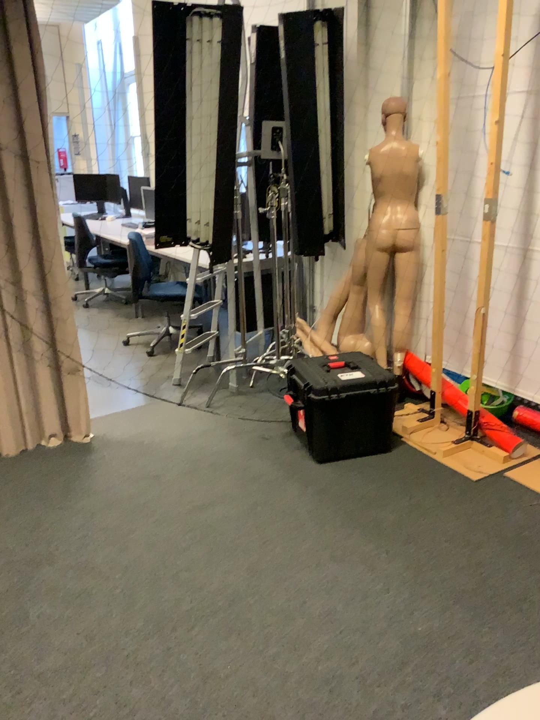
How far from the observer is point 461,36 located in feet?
10.3

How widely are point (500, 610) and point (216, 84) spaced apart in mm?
2809

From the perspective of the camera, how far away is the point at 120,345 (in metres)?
4.72

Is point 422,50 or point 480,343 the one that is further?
point 422,50

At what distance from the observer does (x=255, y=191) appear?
4.01 metres

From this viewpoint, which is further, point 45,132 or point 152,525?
point 45,132

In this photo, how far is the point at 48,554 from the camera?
237 cm

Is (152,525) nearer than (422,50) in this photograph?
Yes

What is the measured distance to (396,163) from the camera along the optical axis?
3.39m

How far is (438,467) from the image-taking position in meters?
2.92

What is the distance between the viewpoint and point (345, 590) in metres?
2.12

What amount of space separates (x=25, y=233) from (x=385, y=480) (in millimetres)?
2121

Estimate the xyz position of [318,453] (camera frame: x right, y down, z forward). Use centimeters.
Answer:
(24, 50, 297)

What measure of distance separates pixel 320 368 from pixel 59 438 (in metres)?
1.48

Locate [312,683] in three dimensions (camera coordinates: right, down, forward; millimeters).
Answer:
(128, 979, 1766)

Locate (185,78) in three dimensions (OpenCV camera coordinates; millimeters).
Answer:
(-458, -1506, 3293)

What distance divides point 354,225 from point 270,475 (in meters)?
2.00

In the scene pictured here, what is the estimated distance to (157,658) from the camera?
186 cm

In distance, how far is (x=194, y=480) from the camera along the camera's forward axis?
288cm

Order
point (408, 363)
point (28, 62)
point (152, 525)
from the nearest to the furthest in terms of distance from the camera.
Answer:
point (152, 525)
point (28, 62)
point (408, 363)

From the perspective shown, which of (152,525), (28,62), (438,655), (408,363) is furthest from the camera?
(408,363)

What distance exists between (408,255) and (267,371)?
4.23 ft

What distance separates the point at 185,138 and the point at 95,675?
8.93ft
